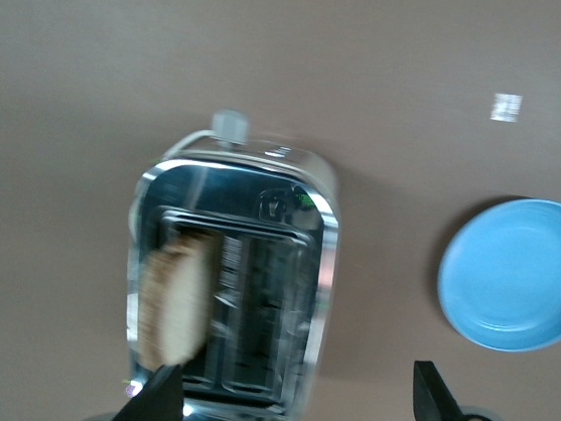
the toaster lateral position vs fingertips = 63 mm left.
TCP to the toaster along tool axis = 139 mm.
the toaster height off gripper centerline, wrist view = 6 mm up.
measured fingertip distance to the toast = 149 mm.
